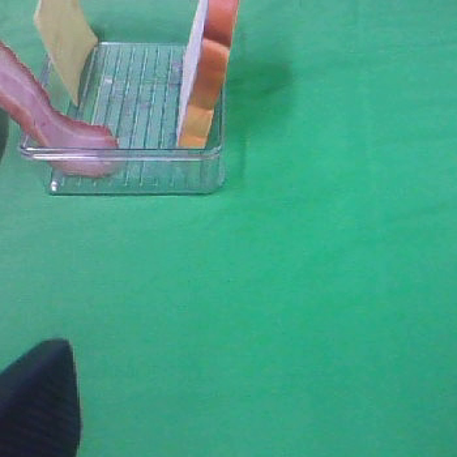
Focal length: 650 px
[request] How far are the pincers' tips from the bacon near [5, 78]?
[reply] 36.4 centimeters
